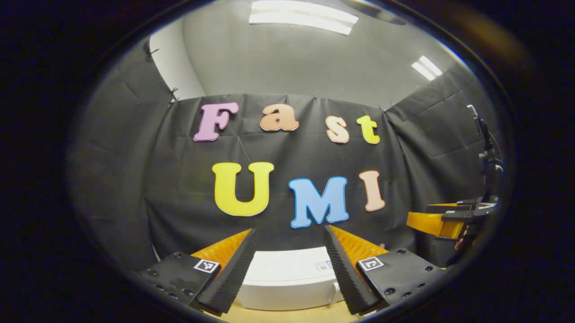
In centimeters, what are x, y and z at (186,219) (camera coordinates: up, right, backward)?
(-33.7, -54.7, -58.4)

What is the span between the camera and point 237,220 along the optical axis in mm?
658

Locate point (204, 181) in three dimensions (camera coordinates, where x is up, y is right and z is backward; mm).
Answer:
(-103, -452, -693)

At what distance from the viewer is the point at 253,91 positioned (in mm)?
2175

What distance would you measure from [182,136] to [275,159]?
0.648 metres

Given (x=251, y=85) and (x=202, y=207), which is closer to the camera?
(x=202, y=207)

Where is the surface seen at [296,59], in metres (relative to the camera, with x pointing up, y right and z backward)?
(1.742, 0.142, -1.542)

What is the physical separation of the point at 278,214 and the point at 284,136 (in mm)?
528

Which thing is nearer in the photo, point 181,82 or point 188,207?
point 188,207

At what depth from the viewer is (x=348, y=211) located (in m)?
0.756

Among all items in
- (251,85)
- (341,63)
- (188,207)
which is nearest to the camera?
(188,207)

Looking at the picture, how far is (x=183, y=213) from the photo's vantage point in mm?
589

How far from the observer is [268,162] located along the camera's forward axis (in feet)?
2.642

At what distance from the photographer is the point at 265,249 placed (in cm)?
63.9

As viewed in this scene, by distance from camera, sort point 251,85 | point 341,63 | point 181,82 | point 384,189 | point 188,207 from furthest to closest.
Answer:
point 251,85 → point 341,63 → point 181,82 → point 384,189 → point 188,207

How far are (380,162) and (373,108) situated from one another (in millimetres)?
611

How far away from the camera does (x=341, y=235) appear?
113 mm

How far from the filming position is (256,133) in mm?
861

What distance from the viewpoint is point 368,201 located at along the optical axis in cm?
78.0

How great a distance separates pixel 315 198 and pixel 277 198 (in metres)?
0.206

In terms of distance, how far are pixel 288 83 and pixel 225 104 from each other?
1.623m

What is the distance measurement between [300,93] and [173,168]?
7.764 ft

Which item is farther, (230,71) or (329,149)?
(230,71)
